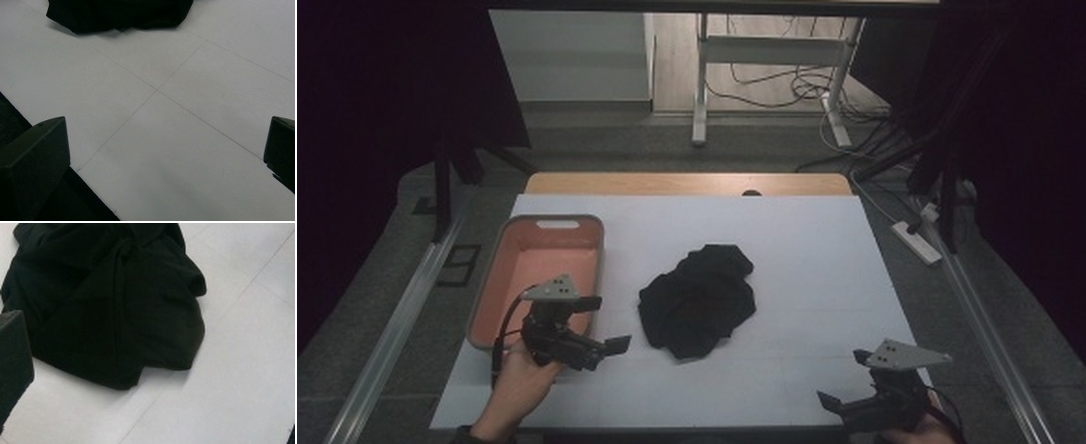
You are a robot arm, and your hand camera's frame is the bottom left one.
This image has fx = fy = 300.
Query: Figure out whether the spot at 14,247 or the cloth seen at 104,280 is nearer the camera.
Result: The cloth seen at 104,280
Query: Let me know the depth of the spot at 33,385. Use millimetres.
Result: 215 mm
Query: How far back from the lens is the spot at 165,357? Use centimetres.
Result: 23.3 cm
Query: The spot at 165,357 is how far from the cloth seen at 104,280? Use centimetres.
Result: 7.4 cm
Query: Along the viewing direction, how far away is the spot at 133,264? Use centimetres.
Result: 24.5 cm
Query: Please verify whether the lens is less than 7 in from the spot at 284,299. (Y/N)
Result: N
